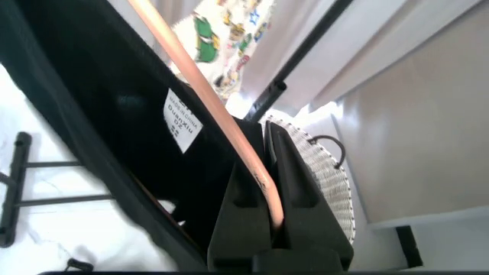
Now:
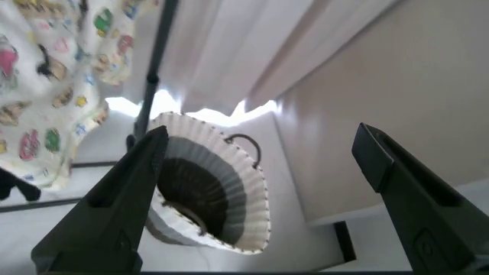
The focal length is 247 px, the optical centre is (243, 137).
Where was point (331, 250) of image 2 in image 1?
[393, 254]
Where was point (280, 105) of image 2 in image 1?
[340, 106]
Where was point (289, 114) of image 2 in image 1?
[350, 116]
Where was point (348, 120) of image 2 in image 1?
[421, 122]
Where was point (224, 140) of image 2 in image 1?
[307, 140]
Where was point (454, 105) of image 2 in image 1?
out of view
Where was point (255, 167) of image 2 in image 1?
[337, 167]
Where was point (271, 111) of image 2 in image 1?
[331, 112]
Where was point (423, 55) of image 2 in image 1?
out of view
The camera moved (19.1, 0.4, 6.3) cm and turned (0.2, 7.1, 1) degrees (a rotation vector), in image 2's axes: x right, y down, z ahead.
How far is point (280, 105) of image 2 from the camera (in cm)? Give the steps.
Same point in image 1: (340, 106)
Lens distortion: small
With the camera's turn undone = (340, 106) rotated by (-0.2, -7.1, -1) degrees = (306, 107)
Shift in x = 306 - 280 = 26 px
Pixels from centre = 306 - 243 = 63 px
Depth = (focal length · move right - pixels from centre · move ahead) / shift = (247 · 19.1 - 63 · 6.3) / 26 = (4717.7 - 396.9) / 26 = 4320.8 / 26 = 166.2 cm
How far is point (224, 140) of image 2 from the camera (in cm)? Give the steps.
Same point in image 1: (307, 140)
Lens distortion: small
With the camera's turn undone = (307, 140) rotated by (-0.2, -7.1, -1) degrees = (275, 140)
Shift in x = 275 - 224 = 51 px
Pixels from centre = 275 - 243 = 32 px
Depth = (focal length · move right - pixels from centre · move ahead) / shift = (247 · 19.1 - 32 · 6.3) / 51 = (4717.7 - 201.6) / 51 = 4516.1 / 51 = 88.6 cm
